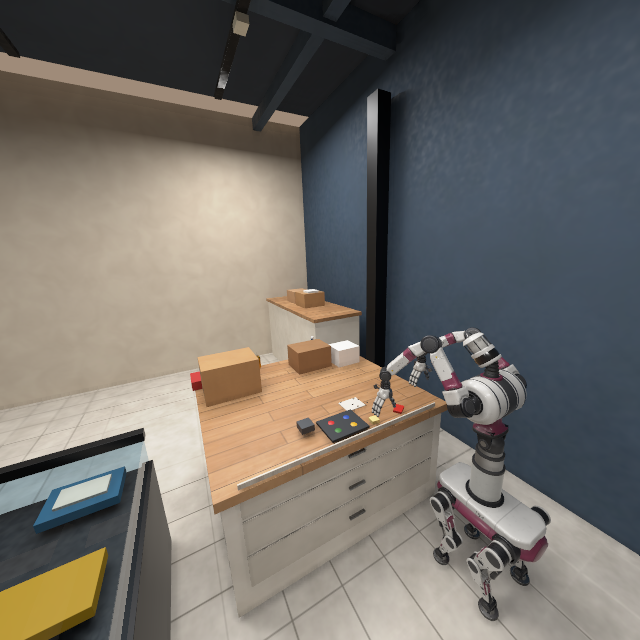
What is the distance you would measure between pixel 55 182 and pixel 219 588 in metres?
4.916

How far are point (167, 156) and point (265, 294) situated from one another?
2.616 m

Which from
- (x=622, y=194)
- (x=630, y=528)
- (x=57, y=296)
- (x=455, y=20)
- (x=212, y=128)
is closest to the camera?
(x=622, y=194)

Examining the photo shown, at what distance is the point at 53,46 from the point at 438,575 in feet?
19.211

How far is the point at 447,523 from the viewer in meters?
1.584

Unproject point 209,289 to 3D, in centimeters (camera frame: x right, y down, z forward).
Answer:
(-195.1, -53.9, 470.0)

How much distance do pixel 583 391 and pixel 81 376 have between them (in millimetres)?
5950

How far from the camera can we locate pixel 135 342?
14.229 feet

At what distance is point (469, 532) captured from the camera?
1877 millimetres

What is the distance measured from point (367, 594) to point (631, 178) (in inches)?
112.54

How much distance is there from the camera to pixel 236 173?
14.866ft

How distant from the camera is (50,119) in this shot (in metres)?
3.407

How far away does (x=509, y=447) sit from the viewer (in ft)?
7.733

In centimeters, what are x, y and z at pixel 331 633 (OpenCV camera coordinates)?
(6.2, 168.0, 142.6)

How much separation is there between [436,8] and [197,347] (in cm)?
519.7

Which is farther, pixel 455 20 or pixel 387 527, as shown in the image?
pixel 455 20

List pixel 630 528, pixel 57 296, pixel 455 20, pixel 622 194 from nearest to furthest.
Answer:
pixel 622 194 < pixel 630 528 < pixel 455 20 < pixel 57 296

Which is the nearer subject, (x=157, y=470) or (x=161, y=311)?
(x=157, y=470)

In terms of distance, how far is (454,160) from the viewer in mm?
2407

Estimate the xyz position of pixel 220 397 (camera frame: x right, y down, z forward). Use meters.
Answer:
(-0.783, 0.610, 2.095)

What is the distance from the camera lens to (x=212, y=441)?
5.507 ft

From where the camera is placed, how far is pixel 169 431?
3.137m
